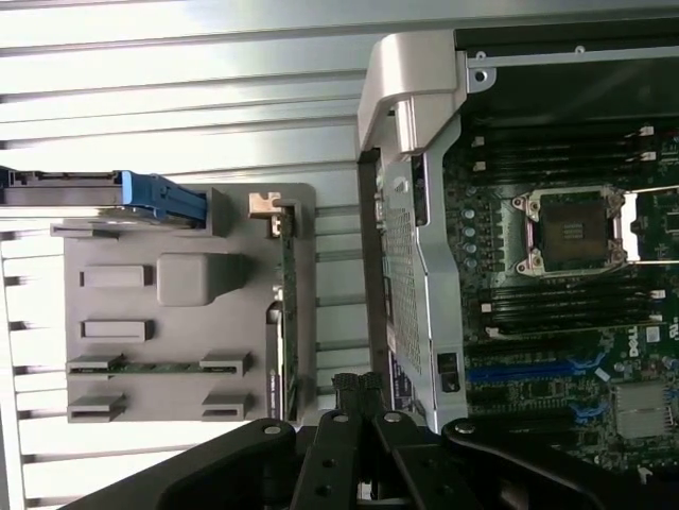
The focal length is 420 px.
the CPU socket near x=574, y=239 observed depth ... 35.4cm.
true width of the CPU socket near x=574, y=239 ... 8.2cm.
